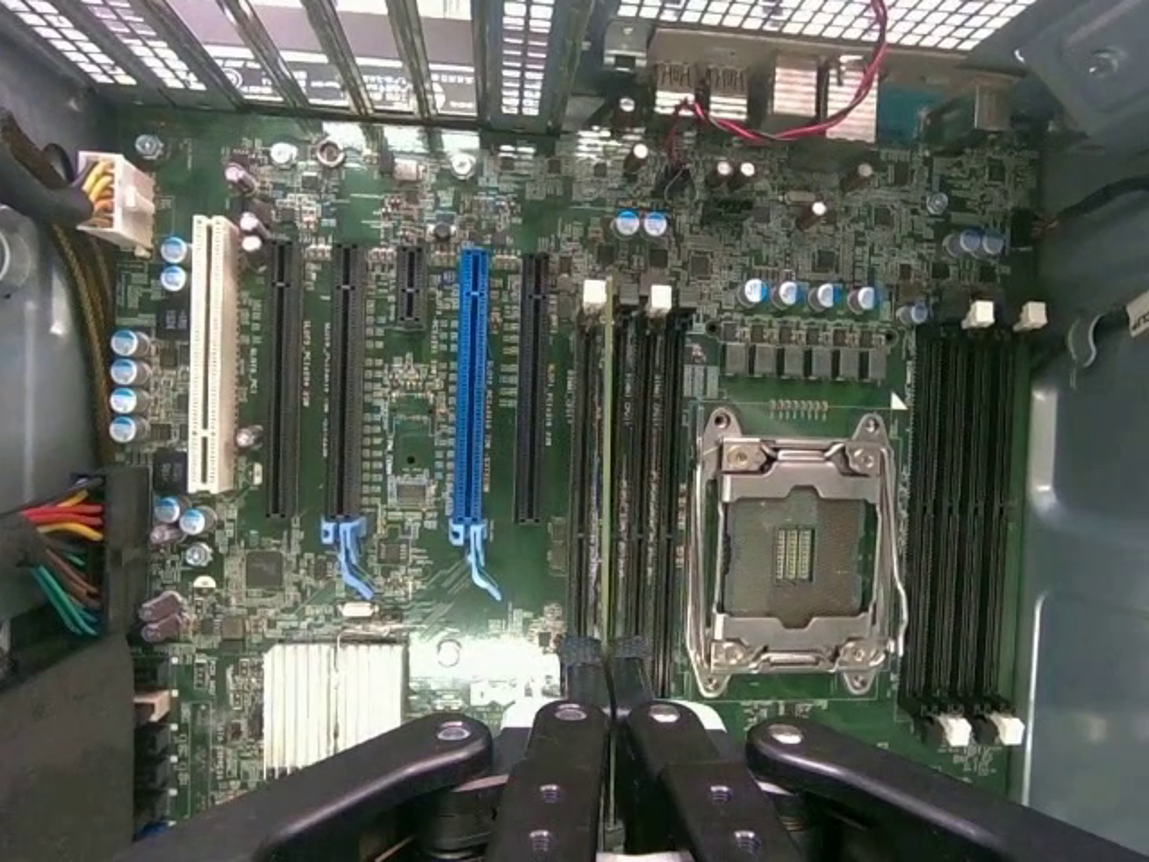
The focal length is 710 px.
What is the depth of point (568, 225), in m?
0.244
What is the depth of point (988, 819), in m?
0.081
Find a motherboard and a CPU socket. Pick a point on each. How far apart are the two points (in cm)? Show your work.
Motherboard: at (485, 403), depth: about 24.2 cm
CPU socket: at (796, 591), depth: about 25.3 cm
Gap in the image plane: about 12.9 cm
Depth gap = 25.3 - 24.2 = 1.1 cm
Total distance = sqrt(gap in the image plane^2 + depth gap^2) = sqrt(12.9^2 + 1.1^2) = 12.9 cm
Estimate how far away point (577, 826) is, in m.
0.078
